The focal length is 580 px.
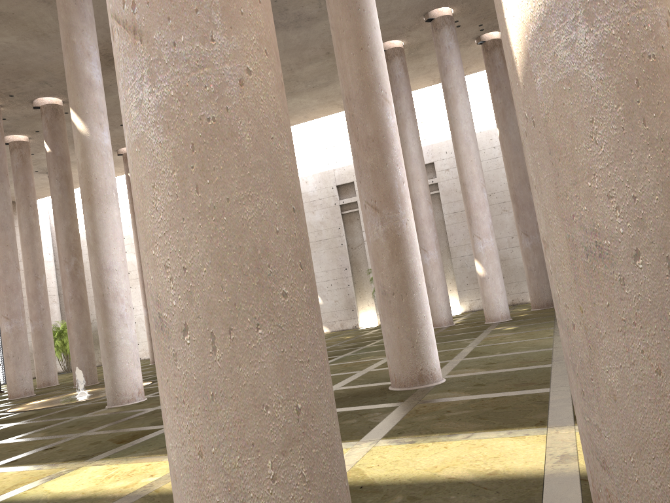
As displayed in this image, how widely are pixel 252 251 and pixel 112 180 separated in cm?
1202

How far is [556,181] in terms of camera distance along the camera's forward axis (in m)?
2.78

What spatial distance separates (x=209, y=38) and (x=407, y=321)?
670cm

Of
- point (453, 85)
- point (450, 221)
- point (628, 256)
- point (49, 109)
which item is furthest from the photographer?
point (450, 221)

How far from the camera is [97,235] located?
1296 cm

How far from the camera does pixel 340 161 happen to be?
97.6 feet

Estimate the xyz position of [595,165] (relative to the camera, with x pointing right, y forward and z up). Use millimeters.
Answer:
(1181, 2629, 390)

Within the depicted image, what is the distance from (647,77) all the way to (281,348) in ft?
6.59

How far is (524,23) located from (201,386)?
7.48ft

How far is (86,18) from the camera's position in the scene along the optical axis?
13563 millimetres

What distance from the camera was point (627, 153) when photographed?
2572 millimetres

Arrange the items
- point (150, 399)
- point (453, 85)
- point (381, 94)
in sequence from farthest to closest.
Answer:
1. point (453, 85)
2. point (150, 399)
3. point (381, 94)

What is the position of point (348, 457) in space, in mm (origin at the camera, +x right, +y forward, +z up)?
(126, 5451, -1933)

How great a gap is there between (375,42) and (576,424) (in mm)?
6427

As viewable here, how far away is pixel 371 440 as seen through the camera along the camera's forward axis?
5955 mm

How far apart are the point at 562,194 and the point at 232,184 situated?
1.54m

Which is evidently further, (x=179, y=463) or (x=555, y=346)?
(x=555, y=346)

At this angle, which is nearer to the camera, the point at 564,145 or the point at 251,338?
the point at 251,338

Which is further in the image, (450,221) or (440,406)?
(450,221)

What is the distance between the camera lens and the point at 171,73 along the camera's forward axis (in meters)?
2.49

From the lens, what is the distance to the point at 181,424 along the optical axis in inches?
95.7

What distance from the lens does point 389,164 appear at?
29.3ft

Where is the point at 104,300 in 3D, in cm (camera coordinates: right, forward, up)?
(-510, 1283, -109)
